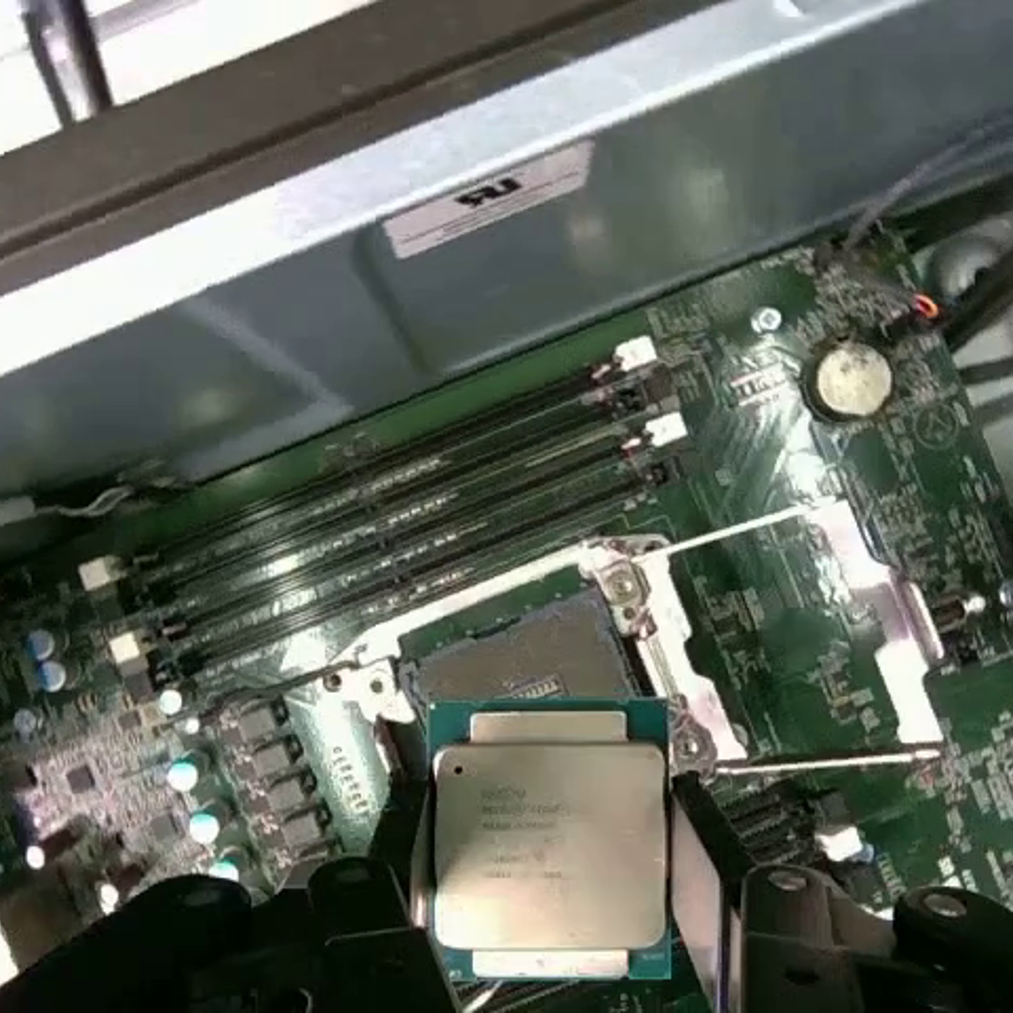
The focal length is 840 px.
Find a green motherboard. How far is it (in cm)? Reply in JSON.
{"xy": [53, 680], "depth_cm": 22.1}
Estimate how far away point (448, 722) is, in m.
0.16
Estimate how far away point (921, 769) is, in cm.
22.9
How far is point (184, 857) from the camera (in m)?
0.23
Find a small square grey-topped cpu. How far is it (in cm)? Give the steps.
Pixel: (549, 828)
Edges: (549, 743), (549, 948)
Apparent size = 948 − 743 = 205 px
Physical size ≈ 3.8 cm
Depth = focal length × physical size / apparent size = 840 × 3.8 / 205 = 15.6 cm
